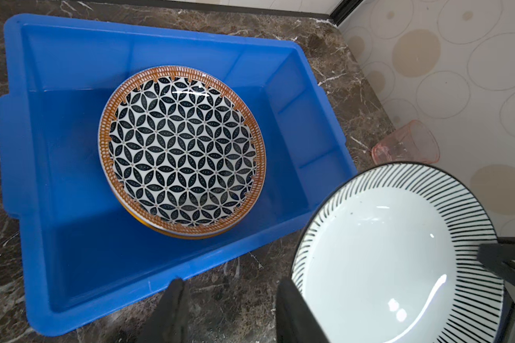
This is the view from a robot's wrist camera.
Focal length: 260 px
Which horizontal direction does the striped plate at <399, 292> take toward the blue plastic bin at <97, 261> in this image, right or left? Left
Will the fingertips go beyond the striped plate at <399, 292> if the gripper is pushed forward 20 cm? Yes
